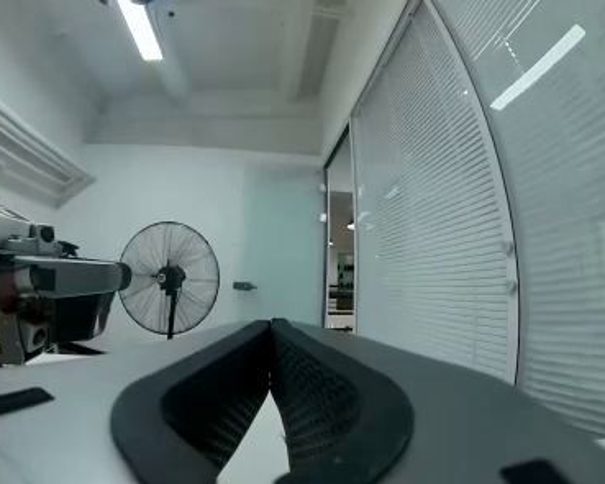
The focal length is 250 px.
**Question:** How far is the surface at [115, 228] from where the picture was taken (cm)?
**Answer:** The camera sees the surface at [115, 228] at a depth of 223.5 cm.

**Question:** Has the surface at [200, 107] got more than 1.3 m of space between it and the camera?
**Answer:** yes

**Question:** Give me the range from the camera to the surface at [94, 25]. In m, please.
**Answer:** From the viewpoint of this photo, the surface at [94, 25] is 1.386 m away.

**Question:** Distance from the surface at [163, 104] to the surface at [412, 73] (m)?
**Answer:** The real-world distance between the surface at [412, 73] and the surface at [163, 104] is approximately 2.993 m.

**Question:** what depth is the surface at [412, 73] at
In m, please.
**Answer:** The distance from the camera to the surface at [412, 73] is 0.963 m.

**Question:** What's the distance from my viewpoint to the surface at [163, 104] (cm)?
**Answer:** Along the camera's viewing axis, the surface at [163, 104] is 256.1 cm out.

